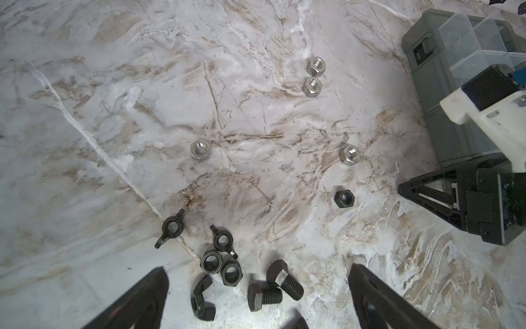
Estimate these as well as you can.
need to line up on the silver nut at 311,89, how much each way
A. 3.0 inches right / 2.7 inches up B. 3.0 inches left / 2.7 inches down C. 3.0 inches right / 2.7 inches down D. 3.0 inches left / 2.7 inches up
A. 3.0 inches right / 2.7 inches up
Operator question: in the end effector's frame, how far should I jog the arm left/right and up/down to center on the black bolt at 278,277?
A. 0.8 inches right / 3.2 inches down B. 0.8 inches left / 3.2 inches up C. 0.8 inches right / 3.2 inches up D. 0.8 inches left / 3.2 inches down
A. 0.8 inches right / 3.2 inches down
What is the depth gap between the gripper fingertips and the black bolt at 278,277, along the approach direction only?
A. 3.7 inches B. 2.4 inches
B. 2.4 inches
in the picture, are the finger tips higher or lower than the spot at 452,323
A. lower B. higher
B. higher
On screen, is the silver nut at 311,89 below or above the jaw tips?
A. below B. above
B. above
